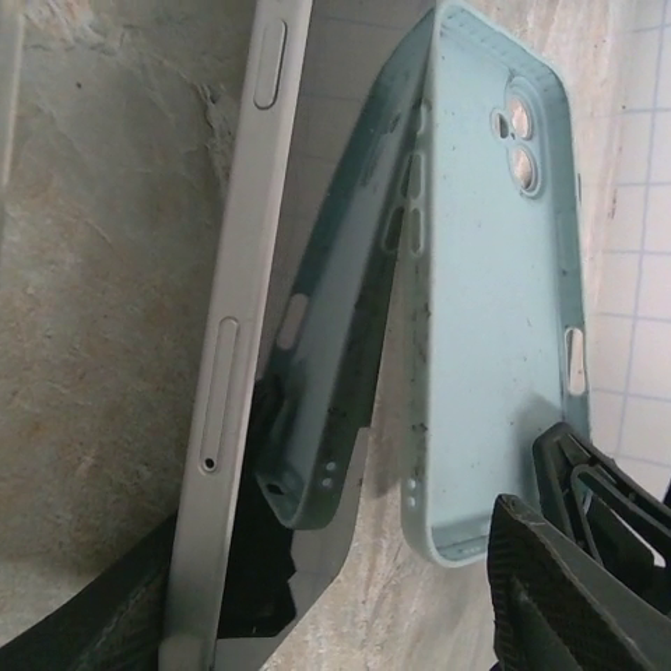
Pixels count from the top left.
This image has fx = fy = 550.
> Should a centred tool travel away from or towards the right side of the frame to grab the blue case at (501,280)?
towards
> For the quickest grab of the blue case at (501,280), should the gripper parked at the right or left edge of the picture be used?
right
